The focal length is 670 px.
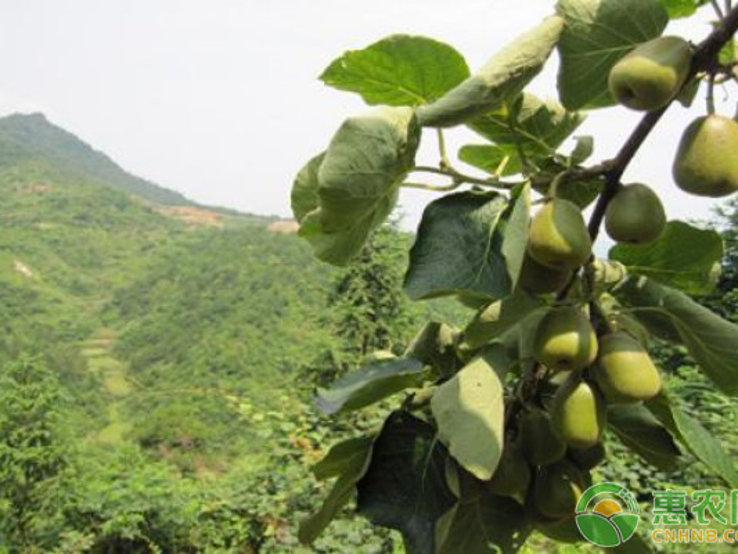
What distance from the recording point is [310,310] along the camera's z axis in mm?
8512

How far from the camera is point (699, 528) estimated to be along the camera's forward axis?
277 centimetres

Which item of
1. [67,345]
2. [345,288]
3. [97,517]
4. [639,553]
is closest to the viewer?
[639,553]

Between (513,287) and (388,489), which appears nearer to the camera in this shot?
(513,287)

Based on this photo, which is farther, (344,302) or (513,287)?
(344,302)

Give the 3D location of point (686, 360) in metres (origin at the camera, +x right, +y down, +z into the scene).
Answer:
(3.37, 0.89, 7.11)

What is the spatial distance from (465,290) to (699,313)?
319 mm

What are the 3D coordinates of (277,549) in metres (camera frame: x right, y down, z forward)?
(-0.69, 2.06, 5.04)

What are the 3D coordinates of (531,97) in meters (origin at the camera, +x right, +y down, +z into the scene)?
(0.20, -0.23, 0.84)

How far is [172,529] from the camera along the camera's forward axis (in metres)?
6.55

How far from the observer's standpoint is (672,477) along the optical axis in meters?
4.62

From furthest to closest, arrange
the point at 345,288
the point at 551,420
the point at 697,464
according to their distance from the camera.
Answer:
1. the point at 345,288
2. the point at 697,464
3. the point at 551,420

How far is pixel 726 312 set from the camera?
22.6ft

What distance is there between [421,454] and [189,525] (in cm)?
642

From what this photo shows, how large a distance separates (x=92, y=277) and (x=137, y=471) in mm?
55790

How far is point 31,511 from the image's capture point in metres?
8.12

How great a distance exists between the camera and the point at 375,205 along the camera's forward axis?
74 centimetres

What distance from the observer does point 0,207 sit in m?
62.9

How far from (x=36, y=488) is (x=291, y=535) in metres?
5.07

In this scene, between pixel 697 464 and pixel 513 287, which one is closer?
pixel 513 287

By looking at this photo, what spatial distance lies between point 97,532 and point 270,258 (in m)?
37.3

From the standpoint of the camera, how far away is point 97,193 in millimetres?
70228

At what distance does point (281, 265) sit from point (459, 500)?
41.0 m
